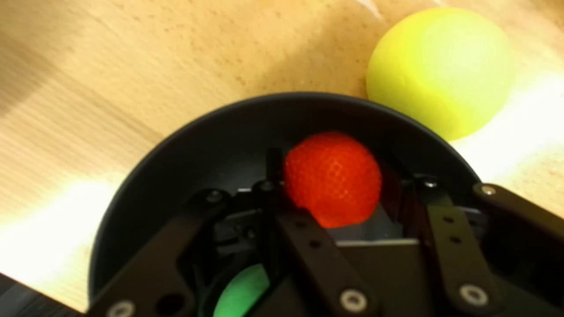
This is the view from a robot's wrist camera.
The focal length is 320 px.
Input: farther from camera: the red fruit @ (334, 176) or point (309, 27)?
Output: point (309, 27)
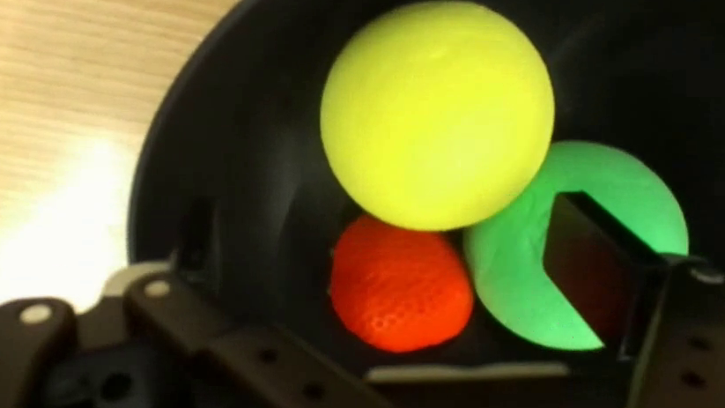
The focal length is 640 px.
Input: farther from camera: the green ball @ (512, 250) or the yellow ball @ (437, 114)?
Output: green ball
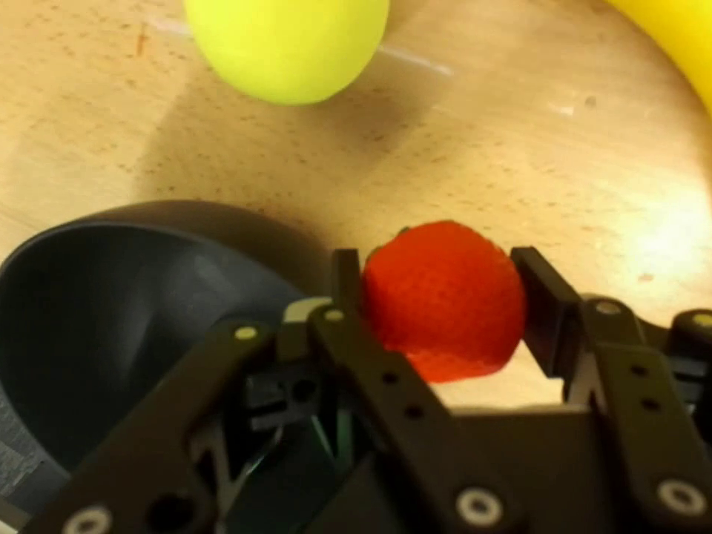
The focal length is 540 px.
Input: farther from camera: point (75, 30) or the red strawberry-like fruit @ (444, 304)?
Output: point (75, 30)
